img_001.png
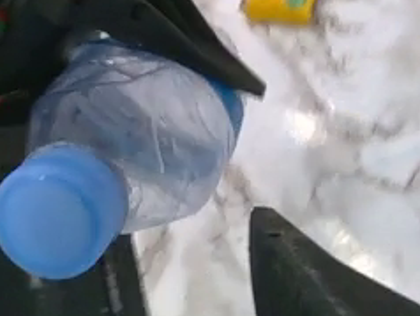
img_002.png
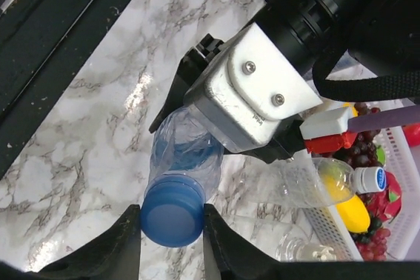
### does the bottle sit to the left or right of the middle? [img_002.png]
right

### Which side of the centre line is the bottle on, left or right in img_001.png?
left

